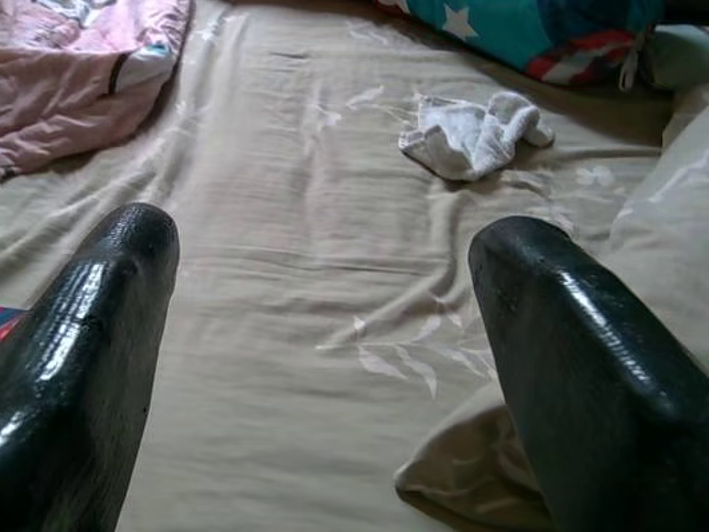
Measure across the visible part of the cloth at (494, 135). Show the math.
Physical size: about 19.7 cm
Opposite edges: (398, 142), (552, 131)
Apparent size = sqrt((552 - 398)^2 + (142 - 131)^2) = 154 px
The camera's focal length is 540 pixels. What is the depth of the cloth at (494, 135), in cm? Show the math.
Depth = focal length * physical size / apparent size = 540 * 19.7 / 154 = 69.1 cm
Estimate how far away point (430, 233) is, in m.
0.558
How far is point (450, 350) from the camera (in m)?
0.452
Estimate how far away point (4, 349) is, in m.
0.063
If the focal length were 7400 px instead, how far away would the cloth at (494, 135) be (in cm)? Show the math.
Depth = focal length * physical size / apparent size = 7400 * 19.7 / 154 = 946.6 cm
